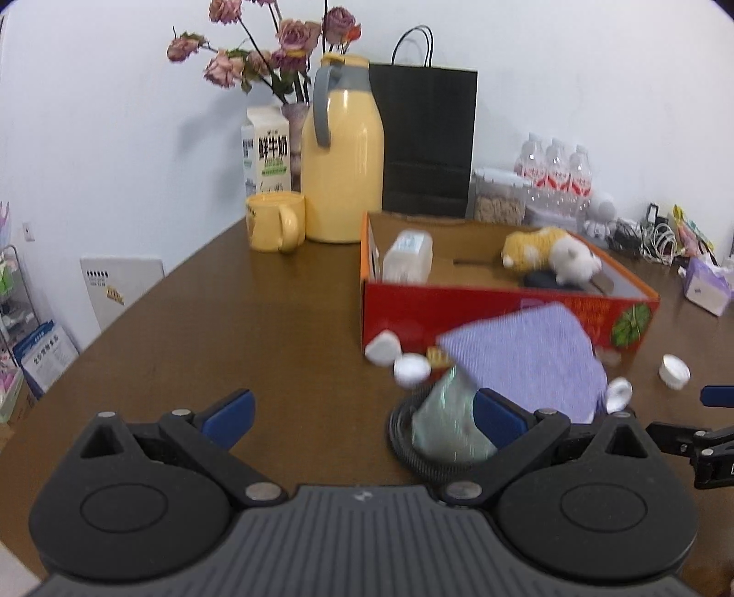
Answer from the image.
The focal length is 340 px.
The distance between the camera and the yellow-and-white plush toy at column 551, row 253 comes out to 0.398 m.
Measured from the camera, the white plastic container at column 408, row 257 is 0.345 m away.
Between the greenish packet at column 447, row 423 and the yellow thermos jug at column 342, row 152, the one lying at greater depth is the yellow thermos jug.
